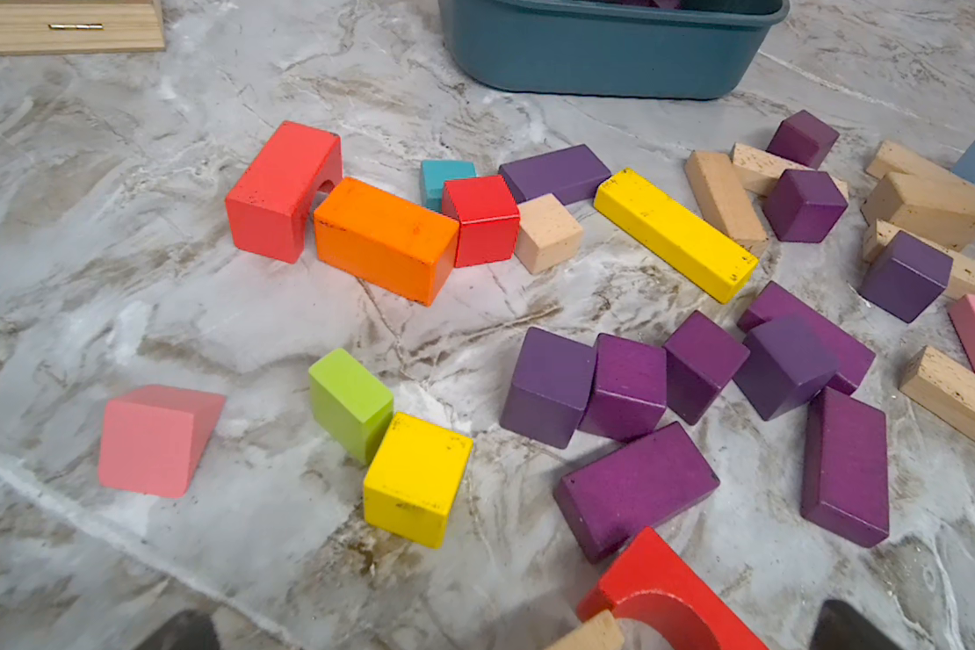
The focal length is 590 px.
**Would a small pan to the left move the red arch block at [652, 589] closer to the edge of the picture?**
Yes

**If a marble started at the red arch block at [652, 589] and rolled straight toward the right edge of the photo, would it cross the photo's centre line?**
No

